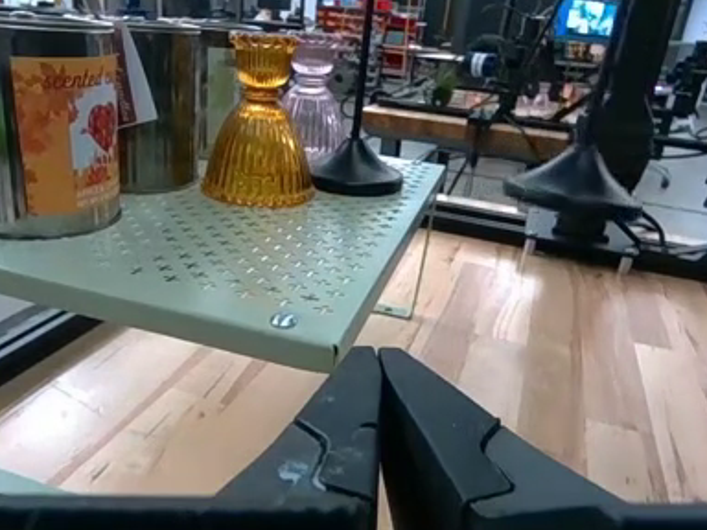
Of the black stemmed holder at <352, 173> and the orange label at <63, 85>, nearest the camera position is the orange label.
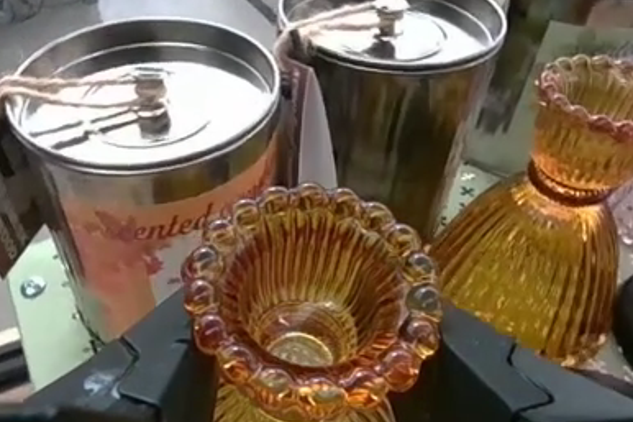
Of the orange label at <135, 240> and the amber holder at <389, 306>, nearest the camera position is the amber holder.
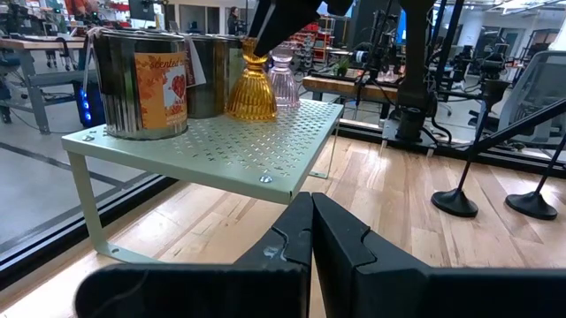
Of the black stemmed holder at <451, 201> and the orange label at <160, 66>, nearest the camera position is the orange label.
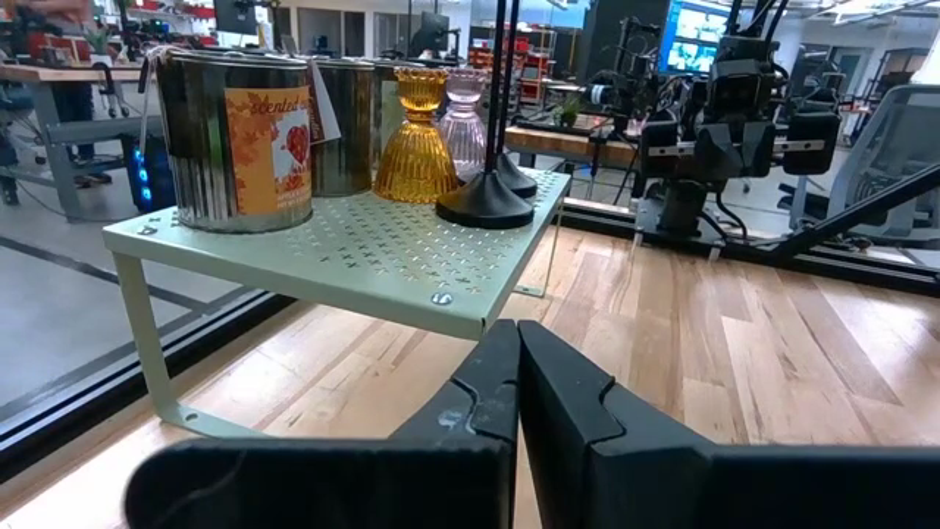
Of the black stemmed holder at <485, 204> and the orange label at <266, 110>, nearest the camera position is the orange label.
